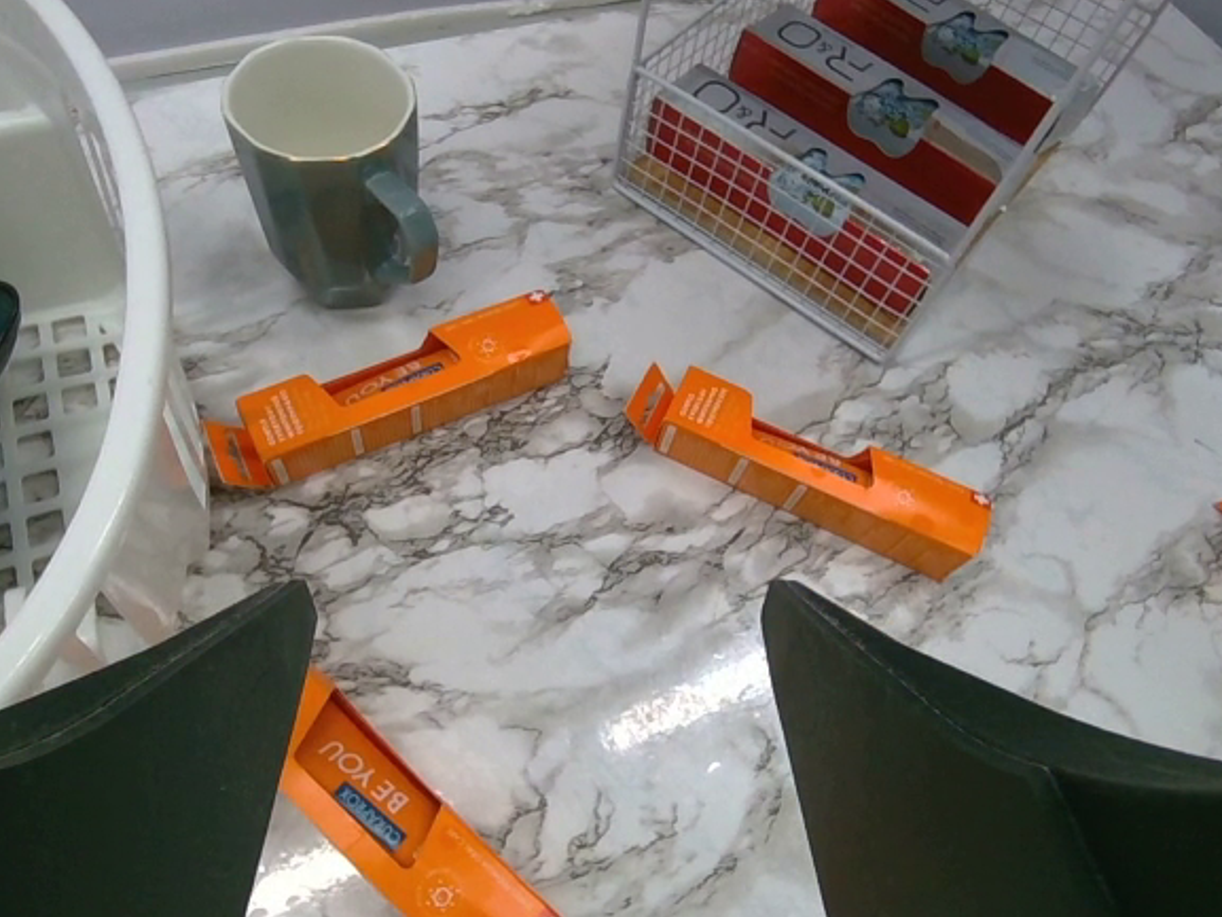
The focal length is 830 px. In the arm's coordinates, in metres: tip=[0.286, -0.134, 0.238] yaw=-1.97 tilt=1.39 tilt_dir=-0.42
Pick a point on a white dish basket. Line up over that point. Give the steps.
White dish basket: pixel (15, 162)
Spot straight below the gripper: (501, 804)
Gap right in the picture ≈ -0.222 m
Gap up in the picture ≈ 0.246 m
Picture right, in the arm's axes = (cos(yaw), sin(yaw)) = (cos(-1.97), sin(-1.97)) = (-0.389, -0.921)
Picture up, in the arm's axes = (-sin(yaw), cos(yaw)) = (0.921, -0.389)
Move = gap right · picture right + gap up · picture up = -0.222 · (-0.389, -0.921) + 0.246 · (0.921, -0.389) = (0.313, 0.109) m
Target = tip + move = (0.286, -0.134) + (0.313, 0.109) = (0.599, -0.025) m
Distance to move = √(0.313² + 0.109²) = 0.331 m
Lined up to begin with (within 0.02 m)? 0.331 ≥ 0.02, so no
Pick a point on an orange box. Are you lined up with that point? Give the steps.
Orange box: pixel (886, 505)
Spot straight below the gripper: (501, 804)
Gap right in the picture ≈ 0.173 m
Gap up in the picture ≈ 0.127 m
Picture right, in the arm's axes = (cos(yaw), sin(yaw)) = (cos(-1.97), sin(-1.97)) = (-0.389, -0.921)
Picture up, in the arm's axes = (-sin(yaw), cos(yaw)) = (0.921, -0.389)
Move = gap right · picture right + gap up · picture up = 0.173 · (-0.389, -0.921) + 0.127 · (0.921, -0.389) = (0.050, -0.209) m
Target = tip + move = (0.286, -0.134) + (0.050, -0.209) = (0.336, -0.343) m
Distance to move = √(0.050² + (-0.209)²) = 0.215 m
Lined up (within 0.02 m)? 0.215 ≥ 0.02, so no
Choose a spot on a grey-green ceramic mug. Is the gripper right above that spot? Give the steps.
Grey-green ceramic mug: pixel (320, 109)
Spot straight below the gripper: (501, 804)
Gap right in the picture ≈ -0.097 m
Gap up in the picture ≈ 0.291 m
Picture right, in the arm's axes = (cos(yaw), sin(yaw)) = (cos(-1.97), sin(-1.97)) = (-0.389, -0.921)
Picture up, in the arm's axes = (-sin(yaw), cos(yaw)) = (0.921, -0.389)
Move = gap right · picture right + gap up · picture up = -0.097 · (-0.389, -0.921) + 0.291 · (0.921, -0.389) = (0.306, -0.024) m
Target = tip + move = (0.286, -0.134) + (0.306, -0.024) = (0.592, -0.158) m
Distance to move = √(0.306² + (-0.024)²) = 0.307 m
Lined up (within 0.02 m)? 0.307 ≥ 0.02, so no
